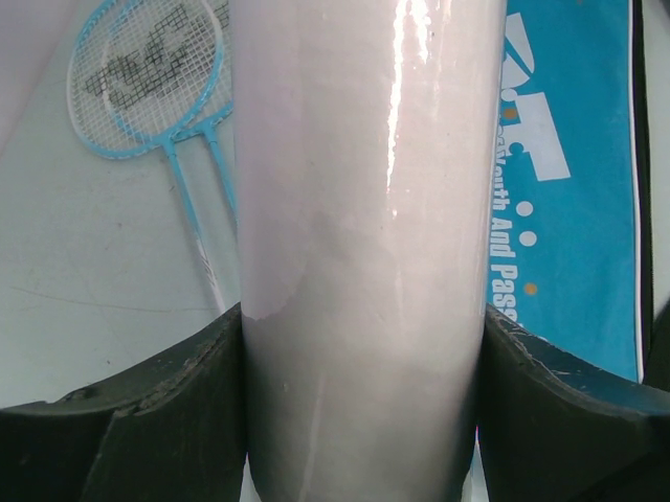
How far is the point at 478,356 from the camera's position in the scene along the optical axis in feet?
0.37

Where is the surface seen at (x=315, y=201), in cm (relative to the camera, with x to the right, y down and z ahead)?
(-0.3, -0.9, 8.6)

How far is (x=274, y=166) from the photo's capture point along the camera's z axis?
90mm

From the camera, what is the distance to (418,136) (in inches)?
3.30

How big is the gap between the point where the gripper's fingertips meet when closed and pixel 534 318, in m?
0.19

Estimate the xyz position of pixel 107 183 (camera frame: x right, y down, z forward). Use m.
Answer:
(-0.231, -0.069, 0.476)

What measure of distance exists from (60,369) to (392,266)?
427 mm

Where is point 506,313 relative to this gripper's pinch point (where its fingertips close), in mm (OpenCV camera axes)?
(107, 24, 150)

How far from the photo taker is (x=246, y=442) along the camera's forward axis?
0.402 ft

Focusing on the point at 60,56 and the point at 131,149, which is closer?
the point at 131,149

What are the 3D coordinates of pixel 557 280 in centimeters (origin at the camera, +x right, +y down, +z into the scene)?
(15.4, 2.1, 29.8)

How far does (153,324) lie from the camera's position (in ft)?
1.32

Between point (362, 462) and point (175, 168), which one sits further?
point (175, 168)

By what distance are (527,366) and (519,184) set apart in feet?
0.91

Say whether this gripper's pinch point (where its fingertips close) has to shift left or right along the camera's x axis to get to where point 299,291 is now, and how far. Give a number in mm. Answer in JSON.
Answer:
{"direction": "left", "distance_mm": 17}

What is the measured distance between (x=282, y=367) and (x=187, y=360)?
0.063 ft

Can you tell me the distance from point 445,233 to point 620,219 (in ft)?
0.91

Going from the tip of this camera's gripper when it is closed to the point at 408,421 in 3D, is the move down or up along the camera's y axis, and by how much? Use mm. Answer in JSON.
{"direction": "down", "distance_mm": 18}

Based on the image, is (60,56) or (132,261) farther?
(60,56)

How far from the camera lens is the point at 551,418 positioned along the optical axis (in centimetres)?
7.3

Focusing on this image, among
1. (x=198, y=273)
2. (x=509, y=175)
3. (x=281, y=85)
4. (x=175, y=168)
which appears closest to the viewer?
(x=281, y=85)

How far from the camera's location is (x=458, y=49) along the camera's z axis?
84mm

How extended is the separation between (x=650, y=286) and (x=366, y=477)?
28.6 centimetres

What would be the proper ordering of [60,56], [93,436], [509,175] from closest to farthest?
[93,436] < [509,175] < [60,56]

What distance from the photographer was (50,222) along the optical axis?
48.0cm

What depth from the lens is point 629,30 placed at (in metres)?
0.34
